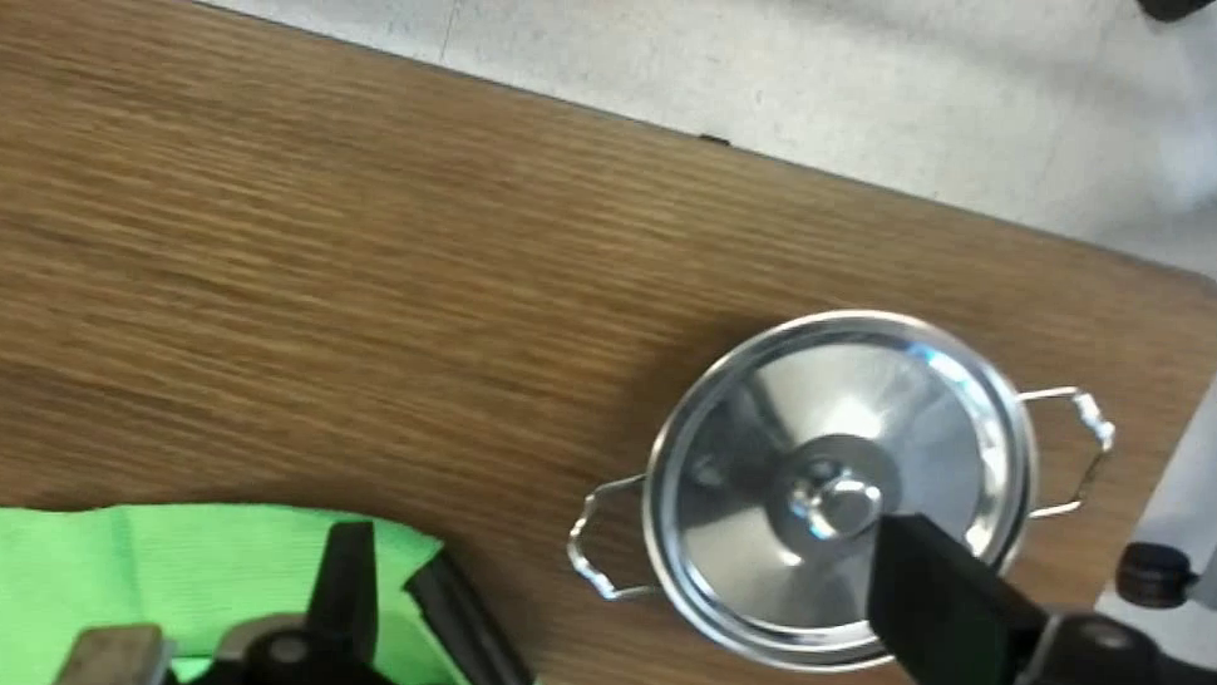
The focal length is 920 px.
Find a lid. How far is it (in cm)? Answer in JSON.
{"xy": [850, 424], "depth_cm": 25.9}
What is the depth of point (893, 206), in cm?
26.3
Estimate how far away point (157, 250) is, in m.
0.26
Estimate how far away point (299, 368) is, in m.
0.27
